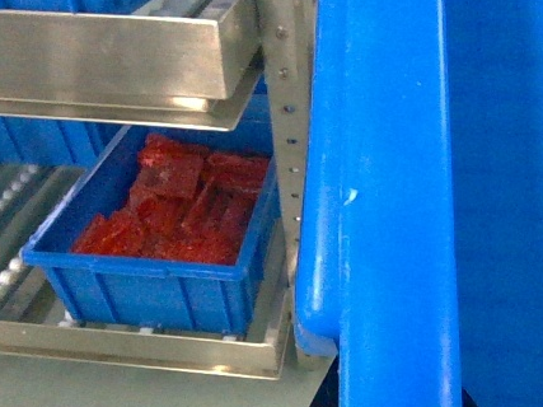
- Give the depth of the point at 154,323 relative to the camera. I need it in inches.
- About 35.0 inches.
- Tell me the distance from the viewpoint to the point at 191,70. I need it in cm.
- 49.2 centimeters or so.
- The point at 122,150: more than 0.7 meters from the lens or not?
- yes
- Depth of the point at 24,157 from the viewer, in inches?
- It's roughly 49.4 inches from the lens.
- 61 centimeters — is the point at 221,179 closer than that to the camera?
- no
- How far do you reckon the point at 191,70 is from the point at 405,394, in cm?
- Close to 46.4 centimeters.
